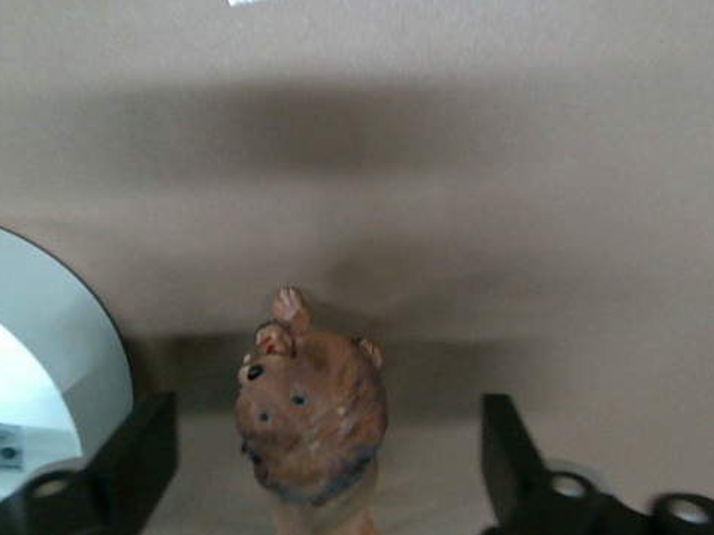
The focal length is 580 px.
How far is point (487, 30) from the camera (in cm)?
16.3
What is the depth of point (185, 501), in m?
0.198
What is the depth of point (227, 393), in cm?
18.8
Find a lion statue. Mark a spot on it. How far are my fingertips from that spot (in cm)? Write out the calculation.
Where the fingertips would meet: pixel (329, 412), depth ≈ 16.4 cm
Lion statue: pixel (311, 419), depth ≈ 11.4 cm
Forward = object depth - fingertip depth = 11.4 - 16.4 = -5.0 cm
Right of the fingertips ≈ 0.0 cm
Down from the fingertips ≈ -1.8 cm
Straight-line distance = √(forward² + right² + down²) = √((-5.0)² + 0.0² + (-1.8)²) = 5.3 cm
